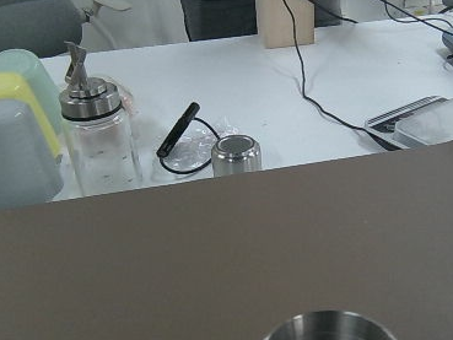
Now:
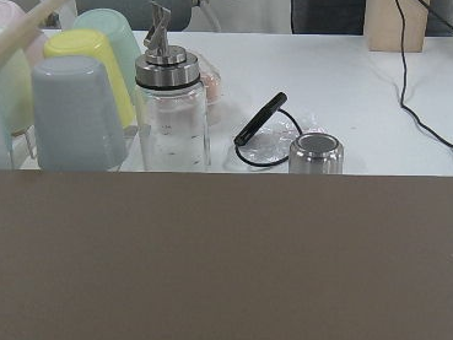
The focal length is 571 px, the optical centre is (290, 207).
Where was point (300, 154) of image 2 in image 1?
[221, 156]
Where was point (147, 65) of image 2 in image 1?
[71, 100]
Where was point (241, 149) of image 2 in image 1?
[165, 160]
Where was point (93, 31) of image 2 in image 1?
[9, 73]
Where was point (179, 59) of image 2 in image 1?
[100, 90]
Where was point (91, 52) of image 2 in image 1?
[12, 94]
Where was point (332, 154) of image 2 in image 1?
[250, 152]
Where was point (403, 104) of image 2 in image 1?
[305, 96]
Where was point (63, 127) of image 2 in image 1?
[0, 168]
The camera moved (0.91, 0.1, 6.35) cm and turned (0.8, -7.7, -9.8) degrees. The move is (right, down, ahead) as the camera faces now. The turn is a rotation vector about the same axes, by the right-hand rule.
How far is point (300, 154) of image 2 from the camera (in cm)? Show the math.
In image 1: (221, 156)
Lens distortion: small
With the camera's turn undone = (221, 156) rotated by (-0.8, 7.7, 9.8) degrees = (307, 160)
Shift in x = 307 − 300 = 7 px, too small to triangulate
Depth ≈ 58.1 cm
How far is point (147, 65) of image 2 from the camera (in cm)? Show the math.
In image 1: (71, 100)
Lens distortion: small
With the camera's turn undone = (71, 100) rotated by (-0.8, 7.7, 9.8) degrees = (175, 84)
Shift in x = 175 − 147 = 28 px
Pixels from centre = 175 − 290 = -115 px
Depth = (focal length × move right − pixels from centre × move ahead) / shift = (571 × 0.91 − (-115) × 6.35) / 28 = (519.61 − (-730.25)) / 28 = 1249.86 / 28 = 44.6 cm
